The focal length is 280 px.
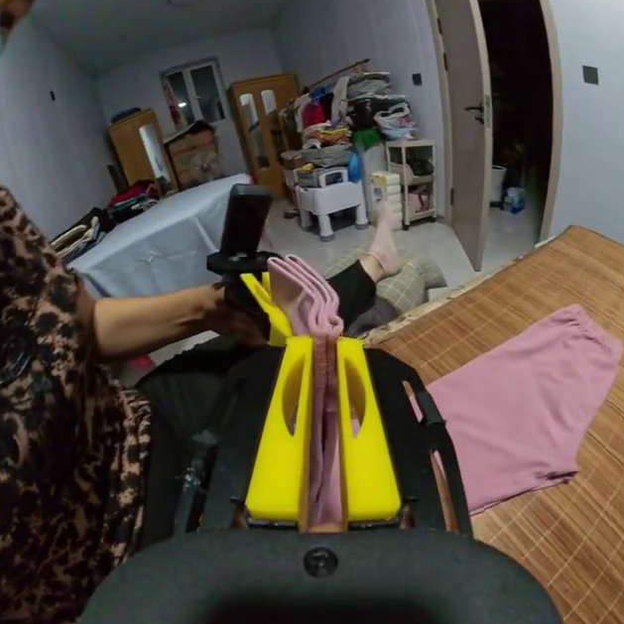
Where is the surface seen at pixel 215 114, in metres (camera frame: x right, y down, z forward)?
(-1.549, -3.192, 3.758)

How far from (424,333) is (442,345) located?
61 mm

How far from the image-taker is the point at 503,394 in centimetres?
45.5

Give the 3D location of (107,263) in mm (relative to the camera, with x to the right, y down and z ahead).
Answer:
(-892, -238, 1033)

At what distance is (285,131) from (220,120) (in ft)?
3.580

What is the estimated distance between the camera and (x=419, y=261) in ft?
3.392

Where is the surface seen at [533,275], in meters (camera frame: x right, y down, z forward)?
(0.737, -0.149, 0.753)

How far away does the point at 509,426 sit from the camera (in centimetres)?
39.9

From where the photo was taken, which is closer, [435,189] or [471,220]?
[471,220]

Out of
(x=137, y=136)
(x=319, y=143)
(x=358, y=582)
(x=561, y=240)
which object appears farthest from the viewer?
(x=137, y=136)

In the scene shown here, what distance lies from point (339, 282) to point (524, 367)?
21.37 inches

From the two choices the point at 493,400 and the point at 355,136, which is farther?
the point at 355,136

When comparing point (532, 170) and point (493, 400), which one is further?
point (532, 170)

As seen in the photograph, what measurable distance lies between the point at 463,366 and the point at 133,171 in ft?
15.022

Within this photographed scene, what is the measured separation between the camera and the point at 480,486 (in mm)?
336

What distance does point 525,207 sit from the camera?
278.0 centimetres

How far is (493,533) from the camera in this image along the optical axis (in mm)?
282

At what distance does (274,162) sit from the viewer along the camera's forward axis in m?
4.168

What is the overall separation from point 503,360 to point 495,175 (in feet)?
10.432

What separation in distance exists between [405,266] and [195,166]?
398.3cm

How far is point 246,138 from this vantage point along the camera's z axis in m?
3.953

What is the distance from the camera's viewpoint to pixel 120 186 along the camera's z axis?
10.730 feet

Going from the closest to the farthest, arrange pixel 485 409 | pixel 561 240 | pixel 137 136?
pixel 485 409
pixel 561 240
pixel 137 136
